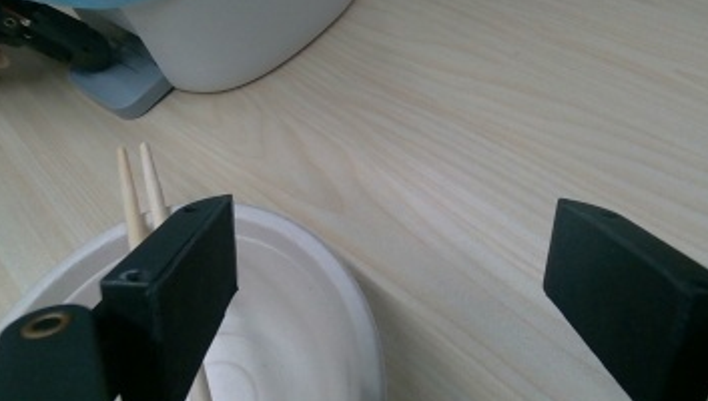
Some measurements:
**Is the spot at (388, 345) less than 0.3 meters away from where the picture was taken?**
Yes.

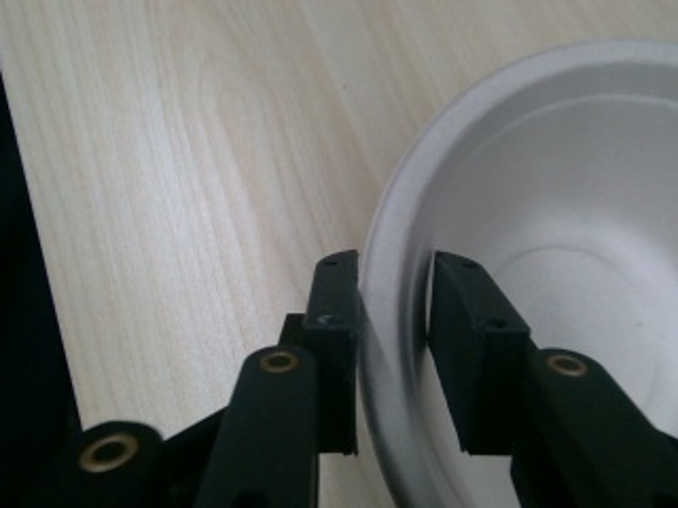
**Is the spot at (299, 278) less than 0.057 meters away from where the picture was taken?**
No.

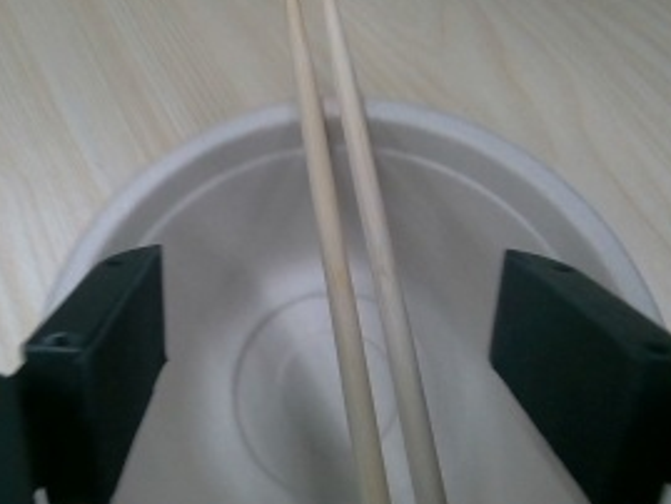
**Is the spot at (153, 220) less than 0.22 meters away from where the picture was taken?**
Yes.

